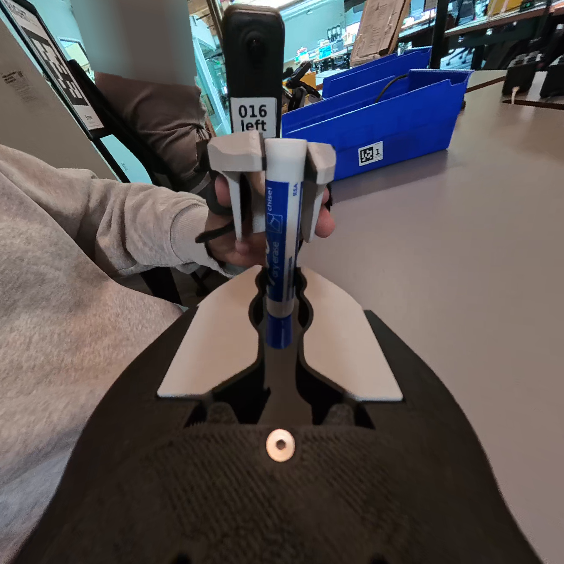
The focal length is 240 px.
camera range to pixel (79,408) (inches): 7.3
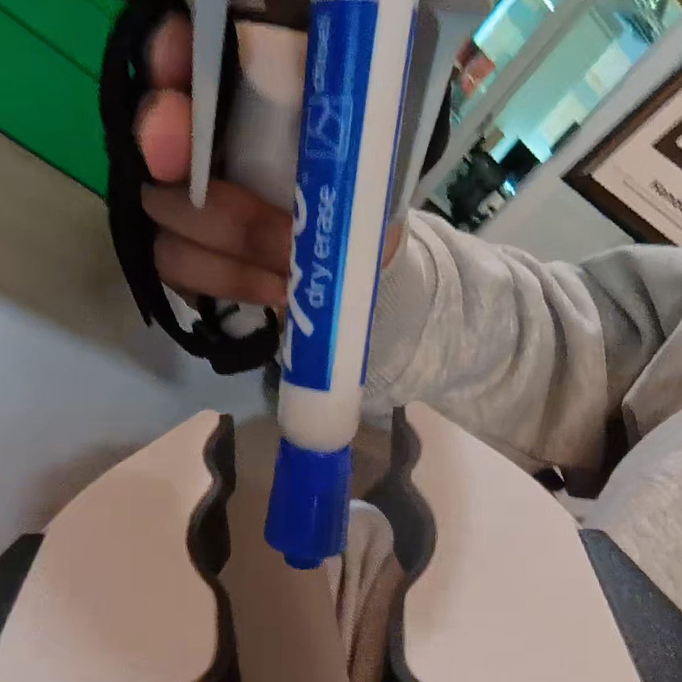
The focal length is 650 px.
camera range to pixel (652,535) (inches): 10.7
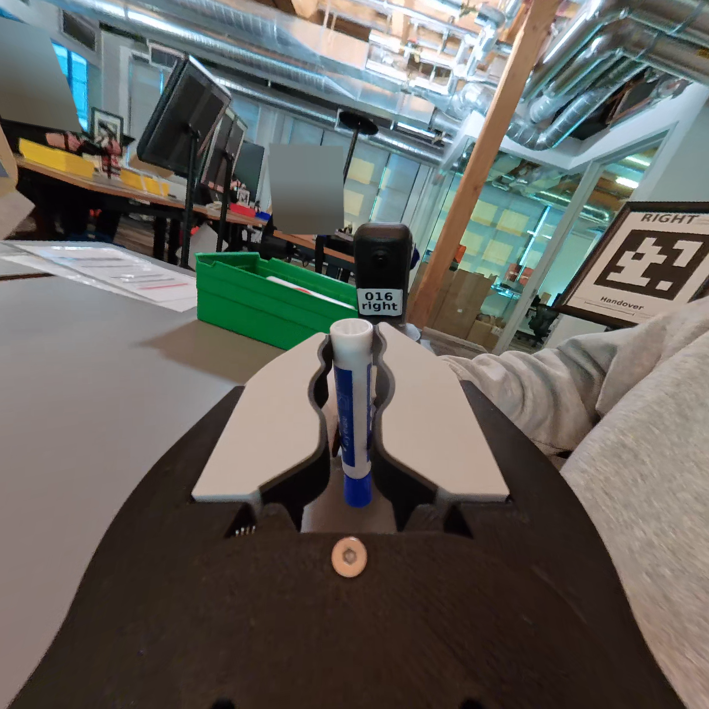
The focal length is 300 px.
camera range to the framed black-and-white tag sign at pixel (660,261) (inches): 25.8
